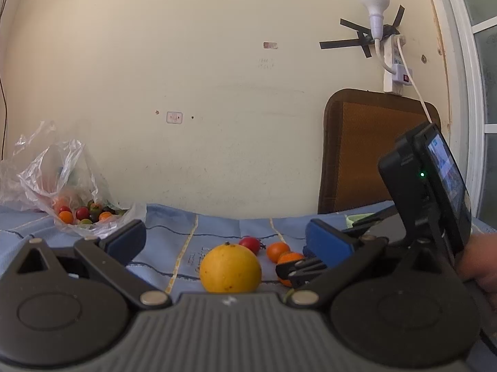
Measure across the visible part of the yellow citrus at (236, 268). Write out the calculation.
Real size ≈ 6.2 cm
Edges: (199, 268), (261, 268)
Size in pixels = 261 - 199 = 62 px
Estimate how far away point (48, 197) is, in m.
0.33
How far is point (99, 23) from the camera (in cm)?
51.4
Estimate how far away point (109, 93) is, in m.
0.53
